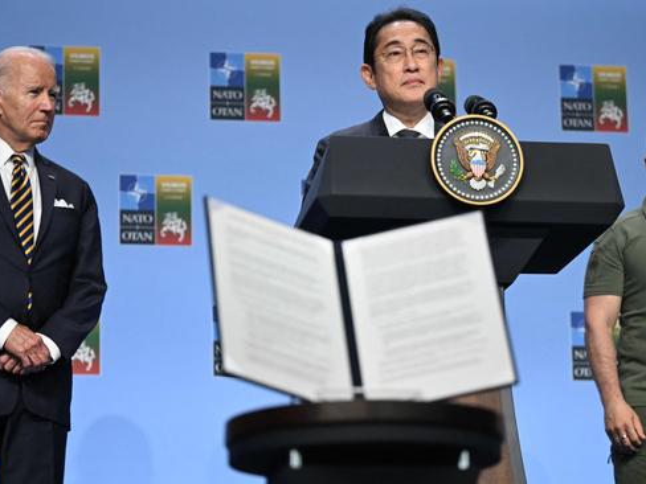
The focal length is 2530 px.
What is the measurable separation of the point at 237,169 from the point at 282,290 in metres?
5.96

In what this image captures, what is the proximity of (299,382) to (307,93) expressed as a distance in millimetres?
6261

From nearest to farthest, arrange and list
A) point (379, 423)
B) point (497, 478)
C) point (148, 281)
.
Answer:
point (379, 423) → point (497, 478) → point (148, 281)

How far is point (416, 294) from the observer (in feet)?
10.0

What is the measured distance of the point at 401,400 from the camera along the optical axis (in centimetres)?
286

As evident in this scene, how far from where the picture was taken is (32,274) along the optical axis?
5955 mm

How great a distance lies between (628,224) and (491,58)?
281 centimetres

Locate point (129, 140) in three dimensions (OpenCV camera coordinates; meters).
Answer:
(-0.68, -0.35, 8.85)

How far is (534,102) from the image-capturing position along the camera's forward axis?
9467mm

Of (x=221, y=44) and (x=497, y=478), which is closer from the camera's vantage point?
(x=497, y=478)

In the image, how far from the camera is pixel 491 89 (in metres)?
9.45

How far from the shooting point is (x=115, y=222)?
28.4 ft

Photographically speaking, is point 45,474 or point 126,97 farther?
point 126,97

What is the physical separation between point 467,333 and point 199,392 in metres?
5.55

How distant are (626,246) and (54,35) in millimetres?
2896

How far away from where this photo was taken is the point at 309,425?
9.28 ft

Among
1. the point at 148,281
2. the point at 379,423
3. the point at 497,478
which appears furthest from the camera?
the point at 148,281

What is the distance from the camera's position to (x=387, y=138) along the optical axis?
15.2ft

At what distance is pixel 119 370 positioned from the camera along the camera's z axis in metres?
8.51

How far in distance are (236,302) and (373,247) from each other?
0.24 m

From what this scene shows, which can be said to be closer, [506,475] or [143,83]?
[506,475]

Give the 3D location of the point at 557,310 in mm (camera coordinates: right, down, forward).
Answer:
(851, 247, 9153)

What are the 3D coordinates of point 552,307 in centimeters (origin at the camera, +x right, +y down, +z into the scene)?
(83, 24, 915)
